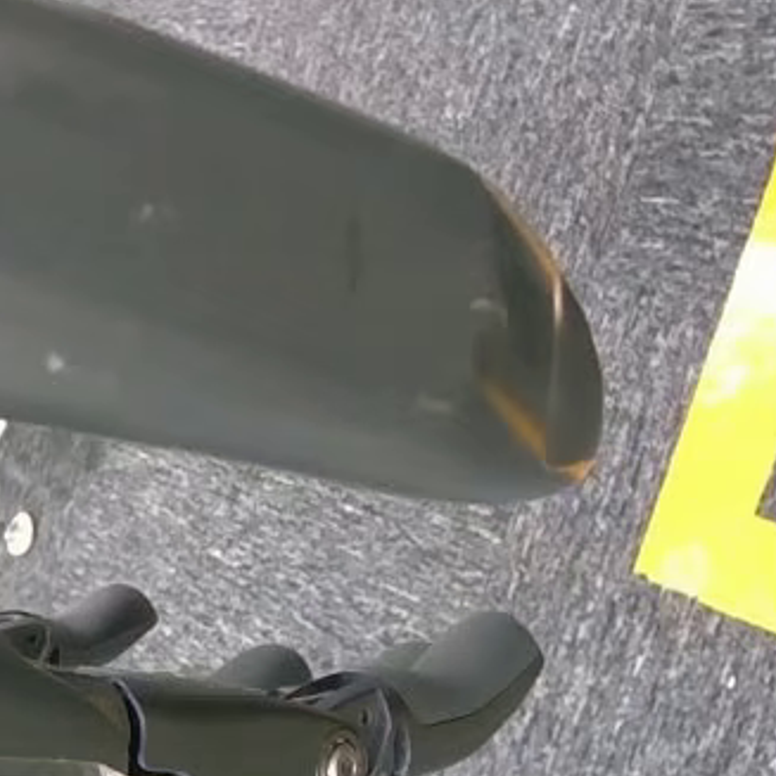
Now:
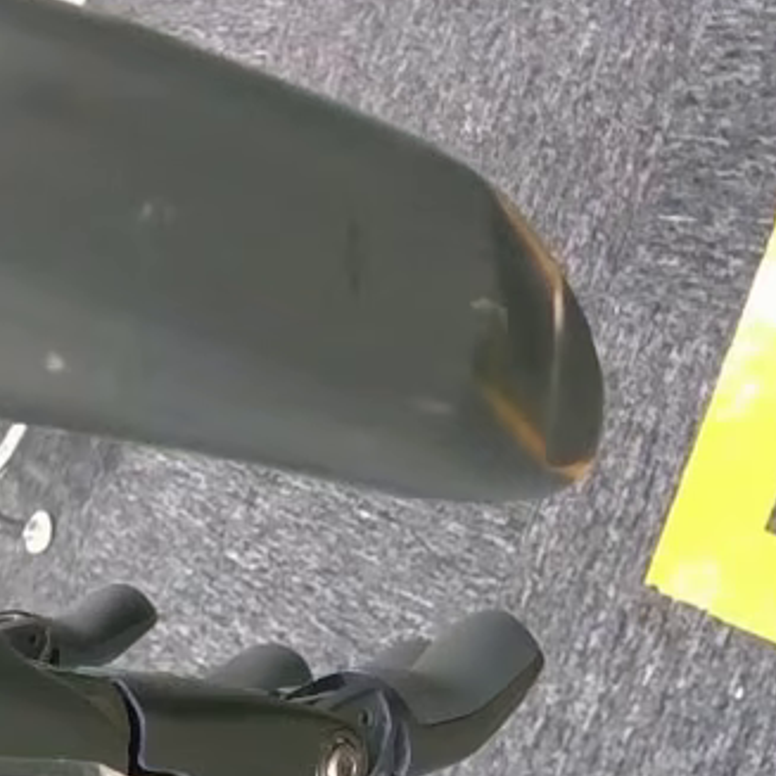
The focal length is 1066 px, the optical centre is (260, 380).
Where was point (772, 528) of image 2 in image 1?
[762, 512]
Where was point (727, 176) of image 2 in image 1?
[711, 156]
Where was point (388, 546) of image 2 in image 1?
[372, 541]
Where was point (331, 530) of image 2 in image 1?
[314, 525]
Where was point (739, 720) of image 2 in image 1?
[731, 710]
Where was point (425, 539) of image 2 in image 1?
[410, 532]
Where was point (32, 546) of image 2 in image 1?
[13, 549]
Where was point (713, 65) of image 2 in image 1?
[694, 44]
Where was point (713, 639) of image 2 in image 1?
[703, 628]
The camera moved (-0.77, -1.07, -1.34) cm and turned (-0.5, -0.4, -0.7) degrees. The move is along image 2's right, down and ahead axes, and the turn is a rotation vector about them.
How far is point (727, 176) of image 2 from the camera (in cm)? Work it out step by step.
Match in image 1: (711, 156)
Lens distortion: small
Corrected for the turn = (711, 156) rotated by (0.5, 0.4, 0.7) degrees = (723, 151)
Disparity in y = 151 - 176 = -25 px
Pixels from centre = 151 - 380 = -229 px
Depth = (focal length * move down - pixels from centre * move ahead) / disparity = (1066 * (-1.07) - (-229) * (-1.34)) / (-25) = (-1140.62 - 306.86) / (-25) = -1447.48 / (-25) = 57.9 cm
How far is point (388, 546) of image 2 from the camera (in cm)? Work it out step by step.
Match in image 1: (372, 541)
Lens distortion: small
Corrected for the turn = (372, 541) rotated by (0.5, 0.4, 0.7) degrees = (377, 533)
Disparity in y = 533 - 546 = -13 px
Pixels from centre = 533 - 380 = 153 px
Depth = (focal length * move down - pixels from centre * move ahead) / disparity = (1066 * (-1.07) - 153 * (-1.34)) / (-13) = (-1140.62 - (-205.02)) / (-13) = -935.6 / (-13) = 72.0 cm
